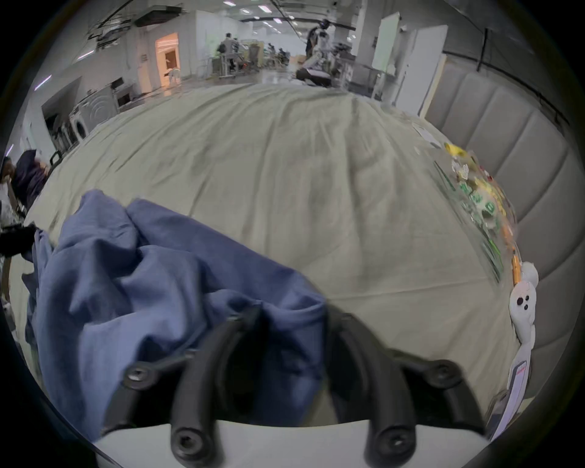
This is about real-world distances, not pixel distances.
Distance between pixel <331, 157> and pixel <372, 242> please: around 0.123 meters
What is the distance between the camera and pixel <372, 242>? around 0.139 meters
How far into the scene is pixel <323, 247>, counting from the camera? around 0.132 meters
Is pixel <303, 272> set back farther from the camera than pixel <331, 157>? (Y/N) N
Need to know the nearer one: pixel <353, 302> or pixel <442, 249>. pixel <353, 302>
